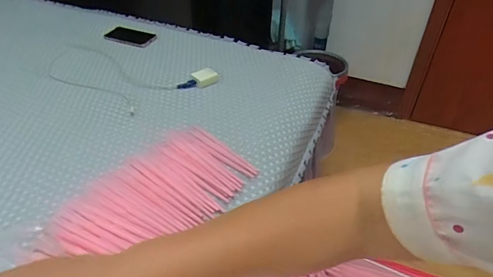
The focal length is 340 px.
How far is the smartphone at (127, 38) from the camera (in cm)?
103.9
